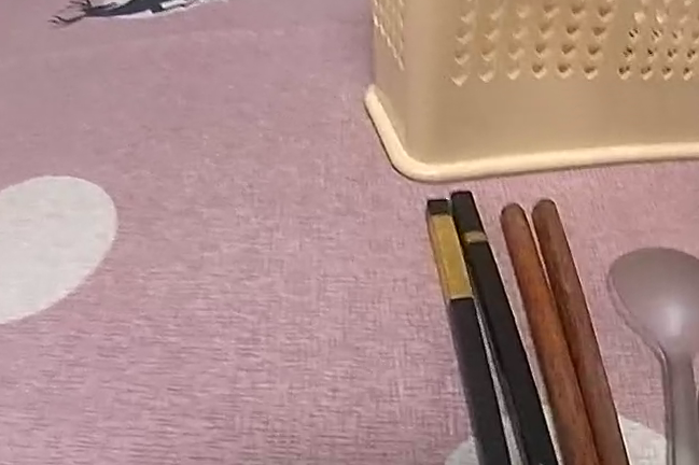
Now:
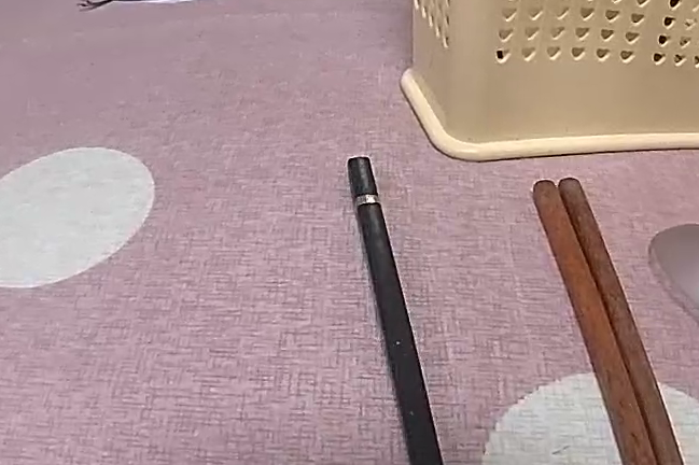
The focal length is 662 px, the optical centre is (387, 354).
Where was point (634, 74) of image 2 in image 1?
[599, 89]
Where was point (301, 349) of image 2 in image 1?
[253, 386]
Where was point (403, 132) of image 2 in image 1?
[363, 154]
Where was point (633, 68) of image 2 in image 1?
[597, 82]
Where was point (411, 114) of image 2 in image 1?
[373, 133]
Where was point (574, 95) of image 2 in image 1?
[536, 112]
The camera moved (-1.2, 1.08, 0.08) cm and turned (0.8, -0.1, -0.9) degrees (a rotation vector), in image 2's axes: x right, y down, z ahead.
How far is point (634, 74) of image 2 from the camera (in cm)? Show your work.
Match in image 1: (599, 89)
Lens distortion: too large to triangulate
Estimated depth ≈ 19.5 cm
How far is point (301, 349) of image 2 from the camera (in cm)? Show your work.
Match in image 1: (253, 386)
Lens distortion: small
With the camera's turn undone = (253, 386) rotated by (-0.8, 0.1, 0.9) degrees = (254, 393)
Disparity in x = 254 - 301 = -47 px
Pixels from centre = 254 - 387 = -133 px
Depth = (focal length * move right - pixels from centre * move ahead) / disparity = (662 * (-1.2) - (-133) * 0.08) / (-47) = (-794.4 - (-10.64)) / (-47) = -783.76 / (-47) = 16.7 cm
